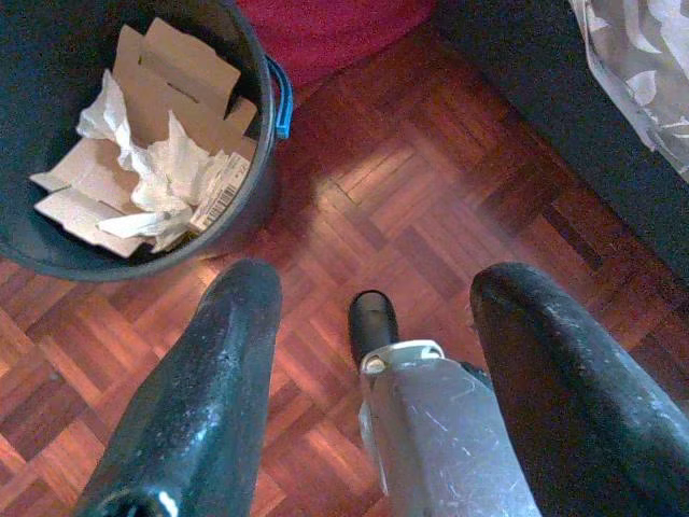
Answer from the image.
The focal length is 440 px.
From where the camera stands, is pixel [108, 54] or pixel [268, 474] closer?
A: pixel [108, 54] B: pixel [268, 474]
A
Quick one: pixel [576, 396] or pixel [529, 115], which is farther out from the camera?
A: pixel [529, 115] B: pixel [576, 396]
A
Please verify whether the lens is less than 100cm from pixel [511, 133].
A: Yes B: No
A
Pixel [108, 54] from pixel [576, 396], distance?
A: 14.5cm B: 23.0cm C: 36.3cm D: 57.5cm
D
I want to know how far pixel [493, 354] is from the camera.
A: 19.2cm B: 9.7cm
B
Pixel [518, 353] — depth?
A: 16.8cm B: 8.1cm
B
